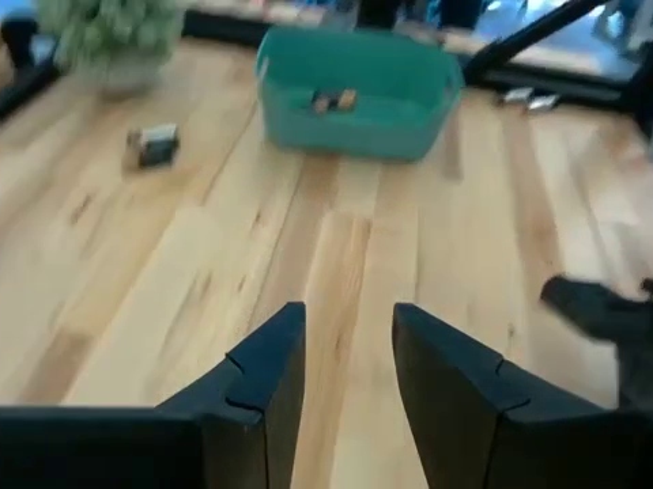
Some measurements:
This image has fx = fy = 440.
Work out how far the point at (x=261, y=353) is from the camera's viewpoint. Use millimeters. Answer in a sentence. Seen from the camera, the point at (x=261, y=353) lies at a depth of 76 millimeters.
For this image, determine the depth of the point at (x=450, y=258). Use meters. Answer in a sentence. The estimated depth of the point at (x=450, y=258) from the camera is 0.392 meters.
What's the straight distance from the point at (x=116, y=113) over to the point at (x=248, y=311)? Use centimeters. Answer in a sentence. Measured in 3D, the distance from the point at (x=116, y=113) to the point at (x=248, y=311) is 30.8 centimeters.
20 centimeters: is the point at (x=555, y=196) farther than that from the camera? Yes.
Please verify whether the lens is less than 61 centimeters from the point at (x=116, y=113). Yes.
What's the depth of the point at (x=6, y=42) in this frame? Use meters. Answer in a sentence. From the viewpoint of this photo, the point at (x=6, y=42) is 0.547 meters away.
